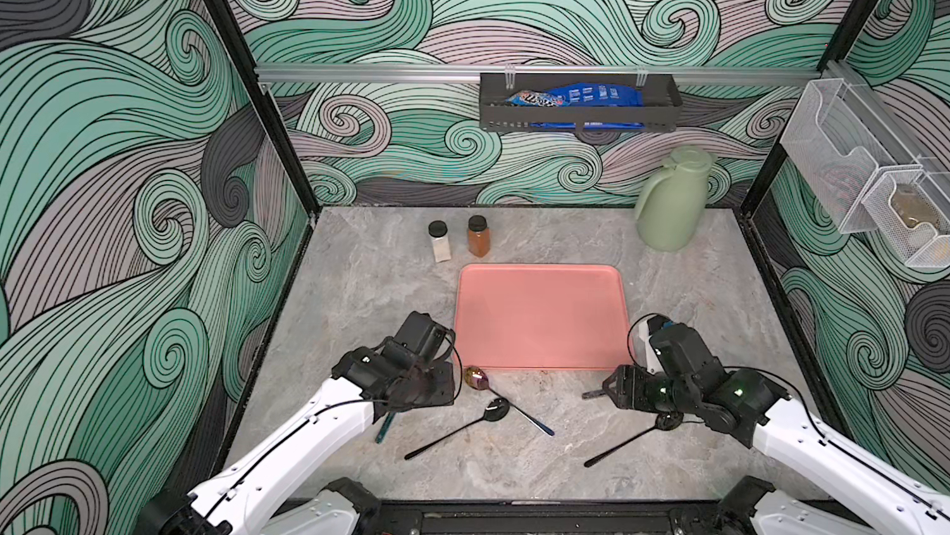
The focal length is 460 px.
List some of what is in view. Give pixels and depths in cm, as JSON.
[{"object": "white spice jar", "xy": [437, 228], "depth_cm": 105.9}, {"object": "orange spice jar", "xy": [479, 233], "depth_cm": 106.9}]
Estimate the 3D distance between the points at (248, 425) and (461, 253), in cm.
55.7
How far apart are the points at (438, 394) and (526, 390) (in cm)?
25.1
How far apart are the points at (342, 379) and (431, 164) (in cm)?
74.9
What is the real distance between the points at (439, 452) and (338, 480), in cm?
20.2
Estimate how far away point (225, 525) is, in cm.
40.1
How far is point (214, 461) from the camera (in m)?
0.866
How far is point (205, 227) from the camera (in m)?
0.847
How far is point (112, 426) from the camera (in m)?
0.647
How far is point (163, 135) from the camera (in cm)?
74.5
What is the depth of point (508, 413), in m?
0.869
